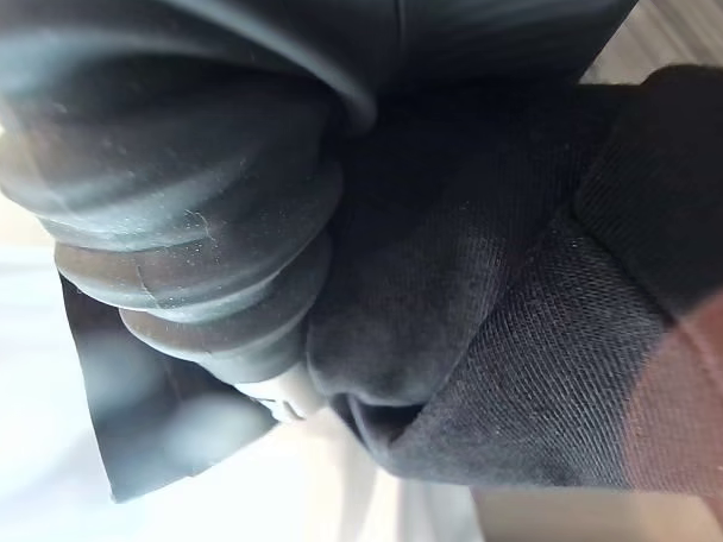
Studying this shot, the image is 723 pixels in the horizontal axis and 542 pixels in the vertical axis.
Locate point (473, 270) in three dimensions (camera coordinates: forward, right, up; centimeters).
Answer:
(6.3, 1.9, 0.0)

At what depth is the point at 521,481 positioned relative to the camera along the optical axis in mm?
76

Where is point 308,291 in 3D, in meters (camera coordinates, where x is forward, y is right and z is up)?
(0.065, -0.010, -0.004)

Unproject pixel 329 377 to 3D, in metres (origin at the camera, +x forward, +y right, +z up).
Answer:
(0.080, -0.007, -0.024)

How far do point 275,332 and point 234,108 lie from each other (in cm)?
3.7

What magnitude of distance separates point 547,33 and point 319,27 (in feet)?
0.164

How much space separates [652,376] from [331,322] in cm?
5.7

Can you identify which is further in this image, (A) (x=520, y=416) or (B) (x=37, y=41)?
(A) (x=520, y=416)

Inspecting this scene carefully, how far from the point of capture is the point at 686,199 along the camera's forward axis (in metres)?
0.058

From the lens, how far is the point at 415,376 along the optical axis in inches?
2.82

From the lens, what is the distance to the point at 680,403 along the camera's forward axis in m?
0.067

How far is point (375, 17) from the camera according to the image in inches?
2.63

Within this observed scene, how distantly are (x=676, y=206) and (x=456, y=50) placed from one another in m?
0.048

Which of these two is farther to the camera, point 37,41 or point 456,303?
point 456,303

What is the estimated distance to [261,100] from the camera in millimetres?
55

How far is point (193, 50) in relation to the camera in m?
0.049

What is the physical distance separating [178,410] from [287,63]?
3.37 inches

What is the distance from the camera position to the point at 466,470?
3.03 inches

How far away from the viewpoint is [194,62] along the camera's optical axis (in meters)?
0.051

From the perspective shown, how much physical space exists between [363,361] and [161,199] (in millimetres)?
47
